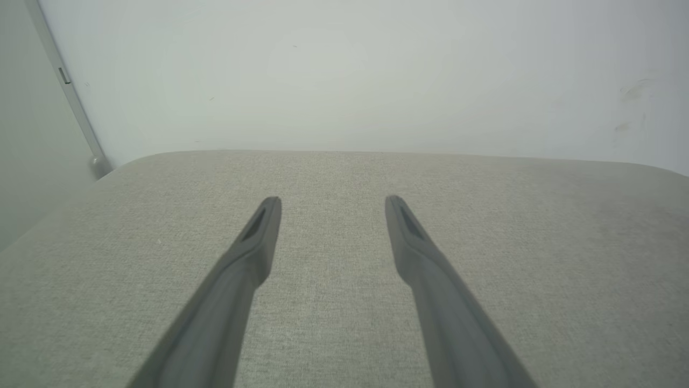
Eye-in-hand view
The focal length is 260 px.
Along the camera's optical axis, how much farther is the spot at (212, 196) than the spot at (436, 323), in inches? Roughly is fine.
11
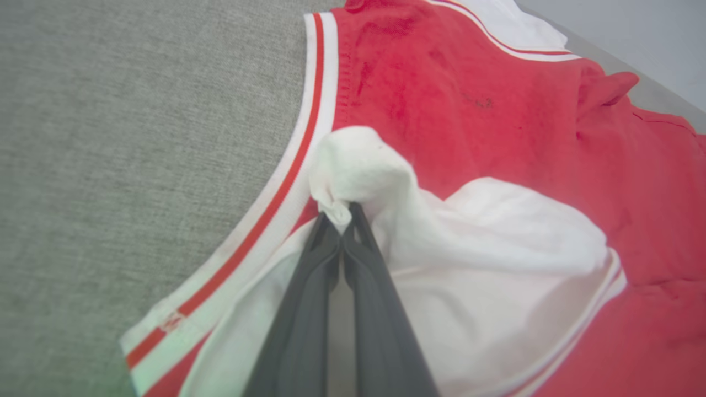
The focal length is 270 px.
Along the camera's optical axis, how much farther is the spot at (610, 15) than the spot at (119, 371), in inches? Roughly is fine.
14
